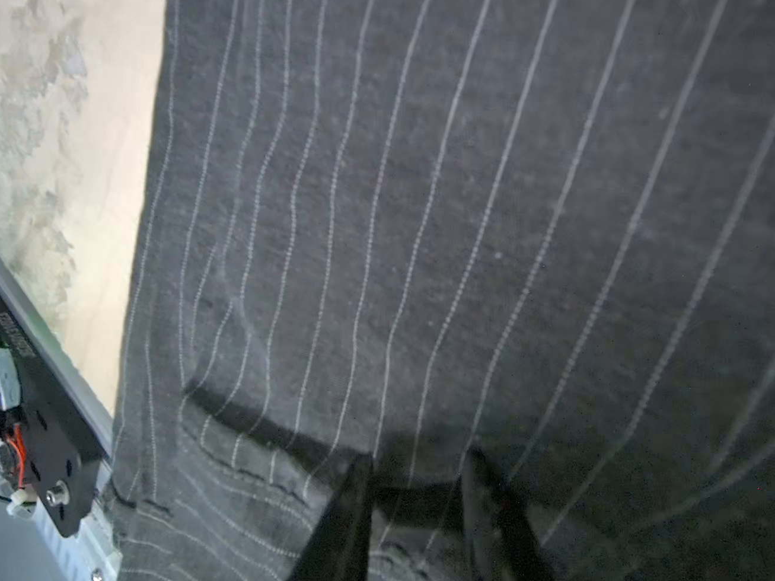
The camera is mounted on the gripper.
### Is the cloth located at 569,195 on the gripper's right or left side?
Confirmed: right.

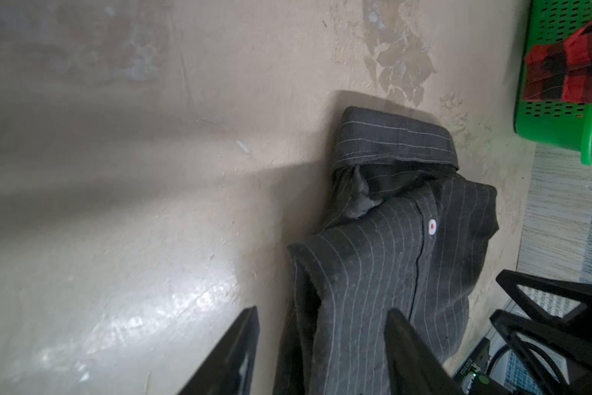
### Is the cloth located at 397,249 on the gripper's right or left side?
Confirmed: right.

